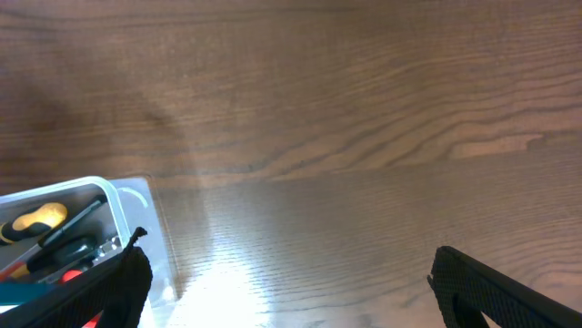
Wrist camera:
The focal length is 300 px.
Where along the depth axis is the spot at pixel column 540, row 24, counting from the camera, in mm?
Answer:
356
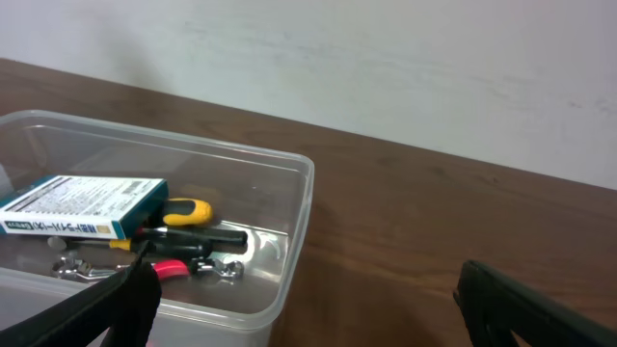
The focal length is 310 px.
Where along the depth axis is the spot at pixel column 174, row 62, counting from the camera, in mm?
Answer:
636
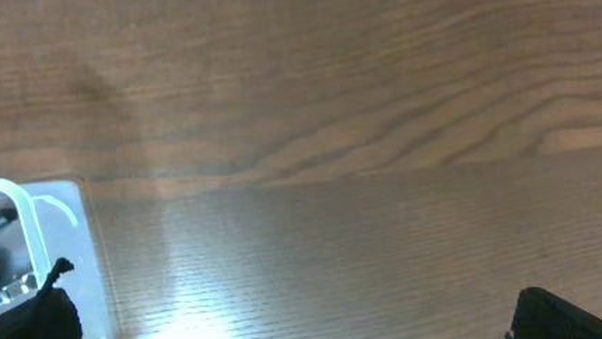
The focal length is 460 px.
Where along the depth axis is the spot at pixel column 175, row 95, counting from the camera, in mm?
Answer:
345
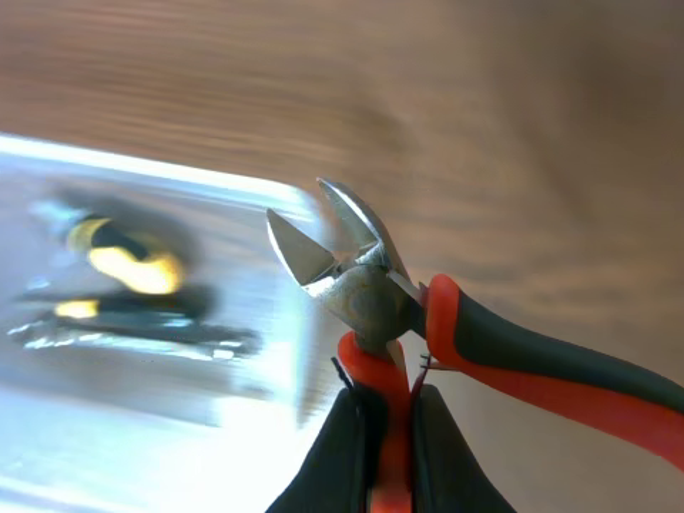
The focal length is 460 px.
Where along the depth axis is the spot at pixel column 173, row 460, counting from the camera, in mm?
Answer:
338
